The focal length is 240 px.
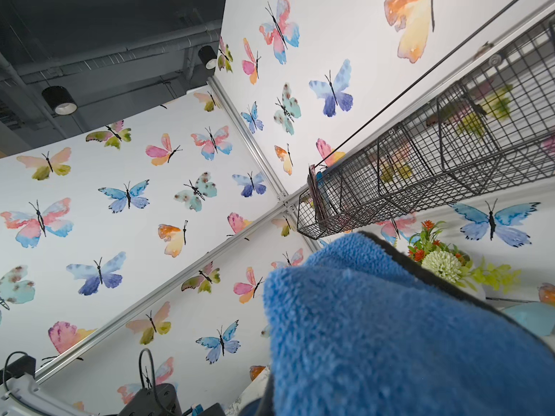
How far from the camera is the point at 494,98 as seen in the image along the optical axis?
0.321 m

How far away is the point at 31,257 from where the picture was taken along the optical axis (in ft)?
2.334

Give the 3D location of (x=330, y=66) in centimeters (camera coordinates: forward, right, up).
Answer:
(53.9, 12.2, 29.8)

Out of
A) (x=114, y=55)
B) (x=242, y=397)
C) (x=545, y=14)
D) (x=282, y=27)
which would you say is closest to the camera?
(x=545, y=14)

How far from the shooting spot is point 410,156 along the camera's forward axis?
1.507 feet

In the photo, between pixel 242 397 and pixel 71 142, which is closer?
pixel 242 397

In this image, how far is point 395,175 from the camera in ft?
1.681

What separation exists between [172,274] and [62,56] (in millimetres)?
2156

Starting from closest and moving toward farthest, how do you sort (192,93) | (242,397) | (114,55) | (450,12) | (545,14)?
(545,14) → (450,12) → (242,397) → (192,93) → (114,55)

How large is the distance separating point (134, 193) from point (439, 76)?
0.876 m

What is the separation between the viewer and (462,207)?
45.2 centimetres

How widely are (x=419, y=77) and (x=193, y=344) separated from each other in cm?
89.5

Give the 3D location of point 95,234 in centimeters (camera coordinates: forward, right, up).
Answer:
(77.5, -54.2, -7.5)

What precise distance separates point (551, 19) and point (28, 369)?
0.835 metres

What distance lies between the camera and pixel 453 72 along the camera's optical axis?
13.80 inches

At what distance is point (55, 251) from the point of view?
733mm

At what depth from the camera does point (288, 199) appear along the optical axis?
920mm

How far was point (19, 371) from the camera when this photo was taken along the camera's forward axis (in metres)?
0.407

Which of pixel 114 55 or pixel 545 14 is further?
pixel 114 55

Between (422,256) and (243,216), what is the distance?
63.5cm

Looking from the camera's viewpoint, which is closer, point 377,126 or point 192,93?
point 377,126

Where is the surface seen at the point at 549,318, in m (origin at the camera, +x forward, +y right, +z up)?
(0.344, 0.432, -0.163)

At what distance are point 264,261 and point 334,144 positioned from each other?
492mm
